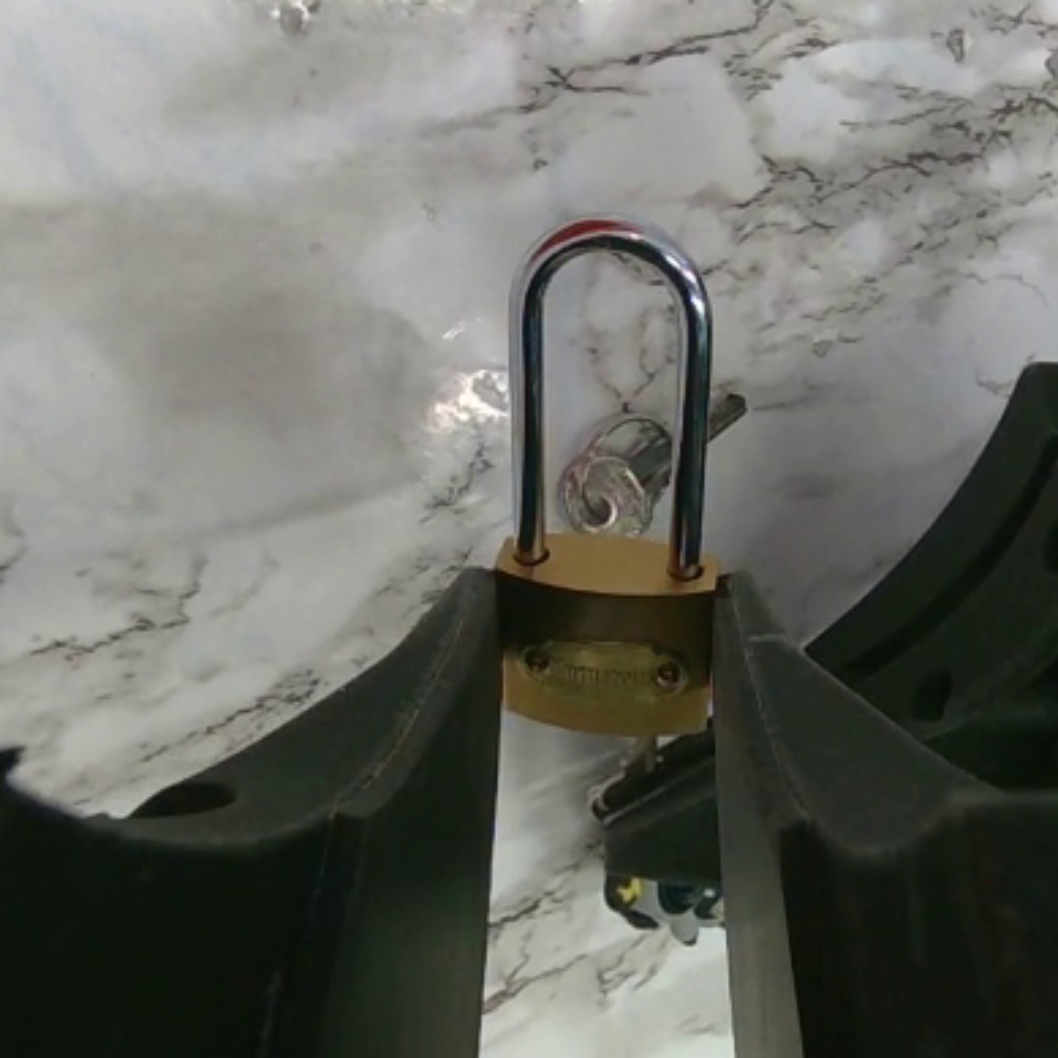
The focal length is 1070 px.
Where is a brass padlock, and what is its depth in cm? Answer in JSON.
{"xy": [616, 681], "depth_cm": 10.2}
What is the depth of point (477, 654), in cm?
11.0
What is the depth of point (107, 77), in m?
0.150
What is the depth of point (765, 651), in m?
0.114
